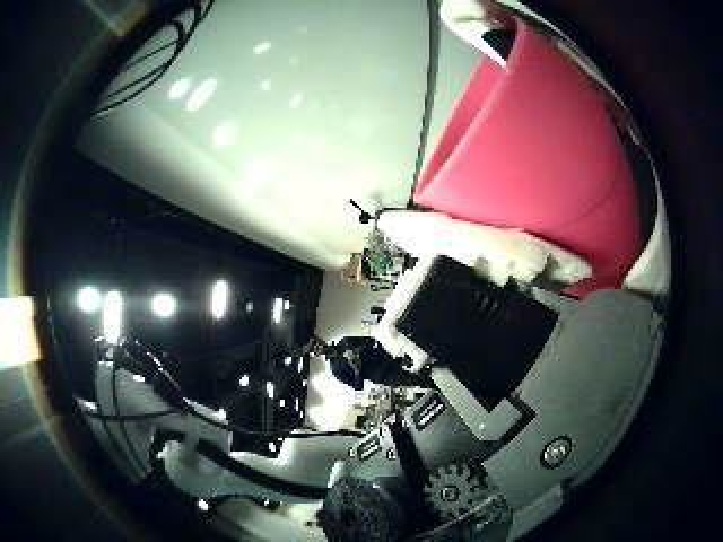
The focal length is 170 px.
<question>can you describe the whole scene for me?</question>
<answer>the view is a round, distorted fisheye image with dark edges. a pale, shiny surface fills the top, a big pinkish-red object sits at the upper right, and grey and black mechanical parts, including a gear, are along the bottom. on the left there's a dark area dotted with bright lights.</answer>
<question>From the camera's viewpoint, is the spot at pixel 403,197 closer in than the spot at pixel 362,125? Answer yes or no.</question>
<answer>No.</answer>
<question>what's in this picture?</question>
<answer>it's a round fisheye view of an indoor space with robot-like hardware, a pale surface with light reflections and a dark area with bright lights.</answer>
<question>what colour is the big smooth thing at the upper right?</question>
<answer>pinkish red</answer>
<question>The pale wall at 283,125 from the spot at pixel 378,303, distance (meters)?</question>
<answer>The direct distance between the pale wall at 283,125 and the spot at pixel 378,303 works out to 6.38 m.</answer>
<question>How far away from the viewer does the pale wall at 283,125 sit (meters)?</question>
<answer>The pale wall at 283,125 appears at a camera distance of 0.64 m.</answer>
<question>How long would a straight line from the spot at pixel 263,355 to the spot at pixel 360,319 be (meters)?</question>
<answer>A straight line from the spot at pixel 263,355 to the spot at pixel 360,319 would be 3.76 m long.</answer>
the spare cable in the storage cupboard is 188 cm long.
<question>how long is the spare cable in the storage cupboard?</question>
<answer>the spare cable is 188 cm long.</answer>
